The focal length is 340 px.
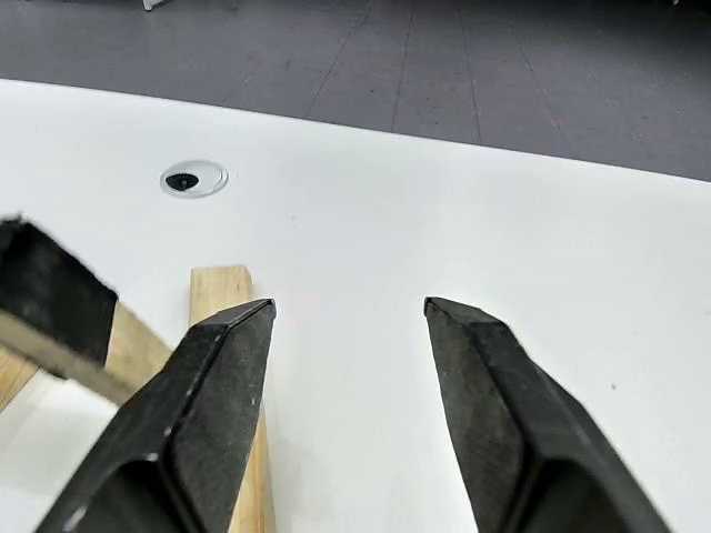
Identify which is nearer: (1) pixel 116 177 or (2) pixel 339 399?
(2) pixel 339 399

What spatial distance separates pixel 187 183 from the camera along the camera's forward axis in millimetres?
306

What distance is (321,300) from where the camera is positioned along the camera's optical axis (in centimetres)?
23.8

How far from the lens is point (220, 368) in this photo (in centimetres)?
6.7

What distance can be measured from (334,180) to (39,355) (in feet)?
0.887

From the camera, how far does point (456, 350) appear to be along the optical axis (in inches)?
3.03

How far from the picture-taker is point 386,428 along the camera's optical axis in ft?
0.618

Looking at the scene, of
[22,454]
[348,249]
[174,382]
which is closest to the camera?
[174,382]

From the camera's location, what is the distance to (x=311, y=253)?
10.44 inches

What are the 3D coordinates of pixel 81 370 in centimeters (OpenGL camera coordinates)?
(-8.5, -2.6, -10.5)

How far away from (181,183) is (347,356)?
0.224 metres

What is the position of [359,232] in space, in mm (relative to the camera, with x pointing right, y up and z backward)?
(5, 46, -283)

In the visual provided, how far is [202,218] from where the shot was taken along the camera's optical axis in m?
0.280

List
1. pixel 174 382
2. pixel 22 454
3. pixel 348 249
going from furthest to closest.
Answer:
1. pixel 348 249
2. pixel 22 454
3. pixel 174 382

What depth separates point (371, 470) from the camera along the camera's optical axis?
175 mm

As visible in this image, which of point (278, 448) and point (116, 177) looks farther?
point (116, 177)

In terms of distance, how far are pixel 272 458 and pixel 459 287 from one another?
6.71 inches

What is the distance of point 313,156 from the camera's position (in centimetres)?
34.5

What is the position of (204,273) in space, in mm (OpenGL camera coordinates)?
(-98, 9, -224)

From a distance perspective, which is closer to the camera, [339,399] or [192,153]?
[339,399]

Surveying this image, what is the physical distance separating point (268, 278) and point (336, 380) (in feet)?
0.305

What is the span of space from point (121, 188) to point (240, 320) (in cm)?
29.4
